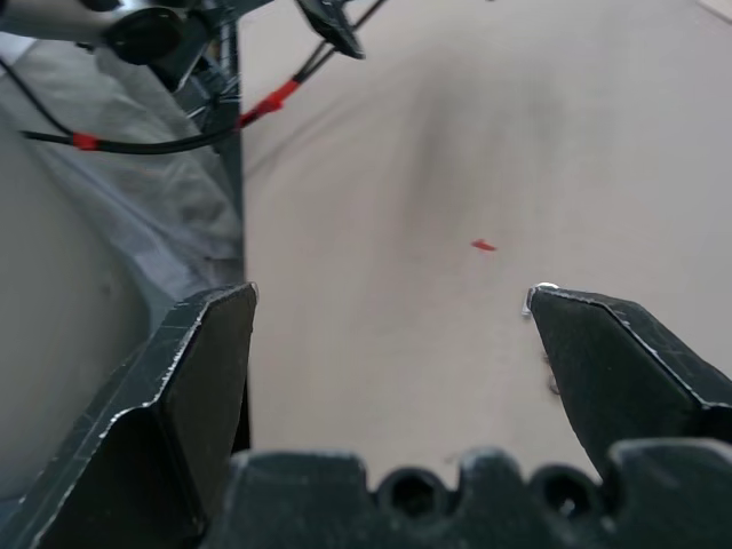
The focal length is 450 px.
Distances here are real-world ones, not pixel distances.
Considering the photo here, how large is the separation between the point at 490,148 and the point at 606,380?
0.28 m

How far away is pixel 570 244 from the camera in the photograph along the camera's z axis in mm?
261

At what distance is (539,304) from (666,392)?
0.04 meters

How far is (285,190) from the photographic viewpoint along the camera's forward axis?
0.39 meters

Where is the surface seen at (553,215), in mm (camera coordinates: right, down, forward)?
(118, -36, 276)

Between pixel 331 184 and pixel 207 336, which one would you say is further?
pixel 331 184

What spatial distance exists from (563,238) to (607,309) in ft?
0.68

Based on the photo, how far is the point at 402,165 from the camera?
13.82 inches

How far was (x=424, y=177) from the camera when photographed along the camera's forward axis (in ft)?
1.10

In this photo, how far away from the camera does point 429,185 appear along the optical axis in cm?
32.8

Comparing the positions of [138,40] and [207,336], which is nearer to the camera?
[207,336]

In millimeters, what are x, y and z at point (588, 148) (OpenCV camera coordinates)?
(150, -83, 297)

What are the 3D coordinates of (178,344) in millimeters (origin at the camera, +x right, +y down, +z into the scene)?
(-26, 10, 66)

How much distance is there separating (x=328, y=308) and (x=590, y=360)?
227 millimetres

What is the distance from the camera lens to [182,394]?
0.202 feet

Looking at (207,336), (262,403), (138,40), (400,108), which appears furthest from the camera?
(400,108)

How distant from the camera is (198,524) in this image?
66 millimetres

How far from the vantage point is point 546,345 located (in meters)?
0.10

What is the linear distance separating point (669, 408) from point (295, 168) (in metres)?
0.37

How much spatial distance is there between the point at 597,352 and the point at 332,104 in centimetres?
40.2

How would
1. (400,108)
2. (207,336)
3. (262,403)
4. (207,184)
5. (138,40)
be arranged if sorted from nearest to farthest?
(207,336) < (262,403) < (138,40) < (400,108) < (207,184)

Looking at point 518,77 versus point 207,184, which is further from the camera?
point 207,184

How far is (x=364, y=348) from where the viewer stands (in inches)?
10.65
